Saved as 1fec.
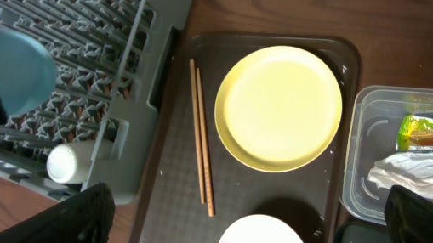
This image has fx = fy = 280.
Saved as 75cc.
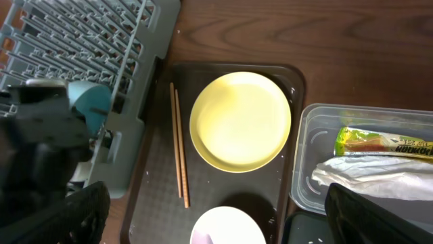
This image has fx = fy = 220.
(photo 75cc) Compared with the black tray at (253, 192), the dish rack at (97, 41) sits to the left in the photo.
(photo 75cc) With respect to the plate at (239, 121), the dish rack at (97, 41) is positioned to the left in the frame.
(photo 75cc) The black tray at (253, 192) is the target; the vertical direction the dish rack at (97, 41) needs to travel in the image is down.
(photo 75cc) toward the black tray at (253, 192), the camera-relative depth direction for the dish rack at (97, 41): closer
